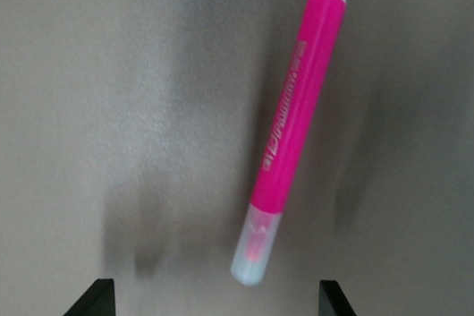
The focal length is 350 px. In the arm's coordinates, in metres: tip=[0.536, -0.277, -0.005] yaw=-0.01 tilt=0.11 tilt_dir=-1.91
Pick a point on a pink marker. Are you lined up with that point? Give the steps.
Pink marker: pixel (325, 7)
Spot straight below the gripper: (218, 286)
Error right in the picture ≈ 0.044 m
Error up in the picture ≈ 0.121 m
Picture right, in the arm's axes = (cos(yaw), sin(yaw)) = (cos(-0.01), sin(-0.01)) = (1.000, -0.010)
Picture up, in the arm's axes = (-sin(yaw), cos(yaw)) = (0.010, 1.000)
Move = error right × picture right + error up × picture up = 0.044 × (1.000, -0.010) + 0.121 × (0.010, 1.000) = (0.045, 0.121) m
Goal = tip + move = (0.536, -0.277) + (0.045, 0.121) = (0.581, -0.156) m
Length of the move = √(0.045² + 0.121²) = 0.129 m
Lined up (within 0.02 m)? 0.129 ≥ 0.02, so no
